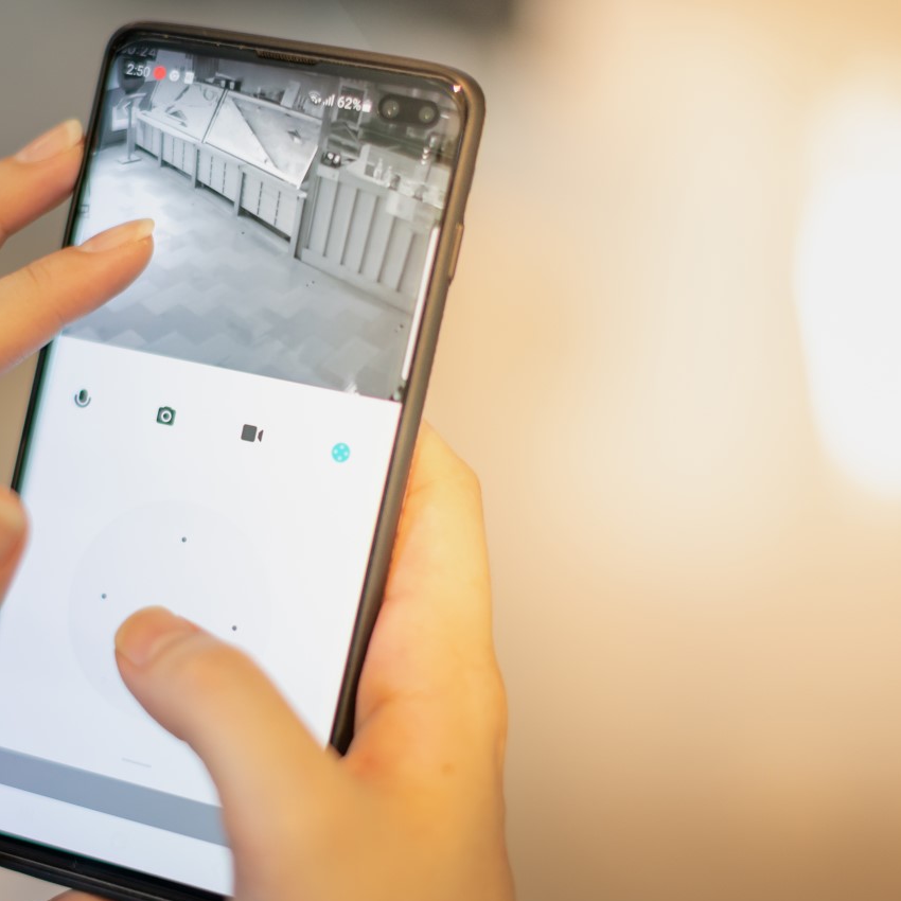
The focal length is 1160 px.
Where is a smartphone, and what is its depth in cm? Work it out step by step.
Location: (216, 438)
Endpoints: (74, 886), (332, 51)
Size in pixels = sqrt((332 - 74)**2 + (886 - 51)**2) = 874 px
True size ~ 15.5 cm
Distance = focal length * true size / size in pixels = 1160 * 15.5 / 874 = 20.6 cm
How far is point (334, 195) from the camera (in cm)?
20.6
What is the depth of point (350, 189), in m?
0.206
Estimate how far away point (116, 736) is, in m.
0.201
